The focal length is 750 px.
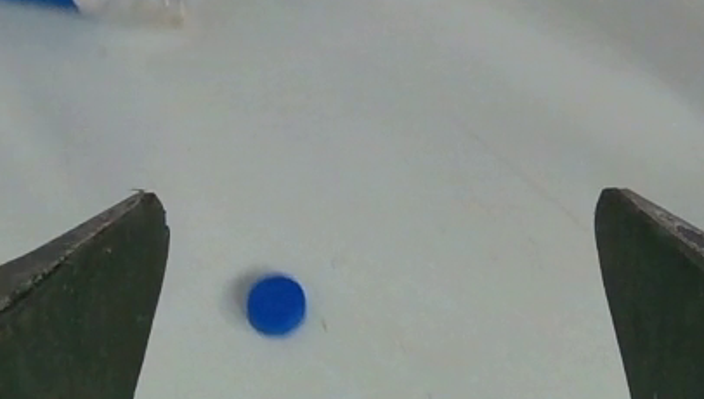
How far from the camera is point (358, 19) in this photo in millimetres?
509

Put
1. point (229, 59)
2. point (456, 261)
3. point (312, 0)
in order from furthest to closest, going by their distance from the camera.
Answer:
point (312, 0)
point (229, 59)
point (456, 261)

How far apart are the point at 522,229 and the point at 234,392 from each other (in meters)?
0.180

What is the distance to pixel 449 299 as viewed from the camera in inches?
15.81

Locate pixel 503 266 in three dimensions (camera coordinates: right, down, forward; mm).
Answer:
(84, 36, 414)

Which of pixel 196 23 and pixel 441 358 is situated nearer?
pixel 441 358

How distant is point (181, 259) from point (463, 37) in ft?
0.796

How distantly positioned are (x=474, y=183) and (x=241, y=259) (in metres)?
0.142

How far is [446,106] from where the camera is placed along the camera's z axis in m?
0.472

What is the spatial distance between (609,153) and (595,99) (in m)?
0.043

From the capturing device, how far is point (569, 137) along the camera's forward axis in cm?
46.4

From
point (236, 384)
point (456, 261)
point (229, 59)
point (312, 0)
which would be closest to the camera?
point (236, 384)

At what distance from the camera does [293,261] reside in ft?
1.345

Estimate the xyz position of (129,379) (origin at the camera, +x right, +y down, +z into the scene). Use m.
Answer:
(-0.038, 0.031, 0.134)

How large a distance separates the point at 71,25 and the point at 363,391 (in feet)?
1.006

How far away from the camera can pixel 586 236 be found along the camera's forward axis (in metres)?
0.426

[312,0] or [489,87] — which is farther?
[312,0]

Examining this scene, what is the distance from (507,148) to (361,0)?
15.4cm

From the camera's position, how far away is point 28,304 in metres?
0.097

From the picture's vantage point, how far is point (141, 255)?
138mm

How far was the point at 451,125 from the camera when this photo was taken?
465 mm

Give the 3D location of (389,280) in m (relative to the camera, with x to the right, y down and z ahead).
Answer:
(0.021, 0.042, 0.407)

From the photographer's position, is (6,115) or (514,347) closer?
(514,347)
